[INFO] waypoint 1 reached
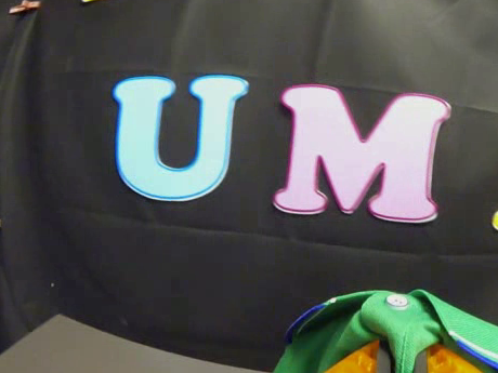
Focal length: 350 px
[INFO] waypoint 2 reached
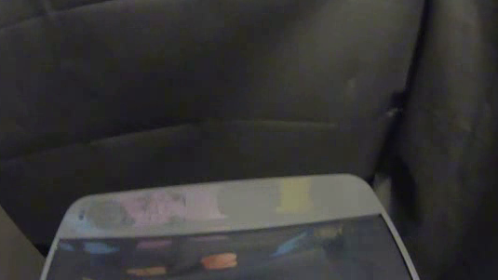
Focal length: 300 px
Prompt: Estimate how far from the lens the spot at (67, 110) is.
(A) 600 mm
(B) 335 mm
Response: A

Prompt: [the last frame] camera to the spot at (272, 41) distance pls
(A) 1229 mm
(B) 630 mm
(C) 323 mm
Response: B

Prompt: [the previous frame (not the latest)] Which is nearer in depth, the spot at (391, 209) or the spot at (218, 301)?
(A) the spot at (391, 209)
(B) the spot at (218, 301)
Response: A

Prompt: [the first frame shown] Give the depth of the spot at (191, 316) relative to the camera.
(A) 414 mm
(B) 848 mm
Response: B

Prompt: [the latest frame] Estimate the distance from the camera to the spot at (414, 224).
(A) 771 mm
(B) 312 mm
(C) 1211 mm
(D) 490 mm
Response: A

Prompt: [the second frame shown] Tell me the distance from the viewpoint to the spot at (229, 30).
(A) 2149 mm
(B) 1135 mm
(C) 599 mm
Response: C

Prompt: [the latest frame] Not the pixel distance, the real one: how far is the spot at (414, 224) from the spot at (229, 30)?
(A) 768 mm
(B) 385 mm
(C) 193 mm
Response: A

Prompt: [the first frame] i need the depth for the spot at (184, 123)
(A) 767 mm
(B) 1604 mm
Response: A

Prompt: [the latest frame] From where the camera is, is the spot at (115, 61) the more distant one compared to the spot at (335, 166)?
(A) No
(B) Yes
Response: A

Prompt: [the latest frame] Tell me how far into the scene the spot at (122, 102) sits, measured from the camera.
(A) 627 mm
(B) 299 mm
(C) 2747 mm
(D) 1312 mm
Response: A

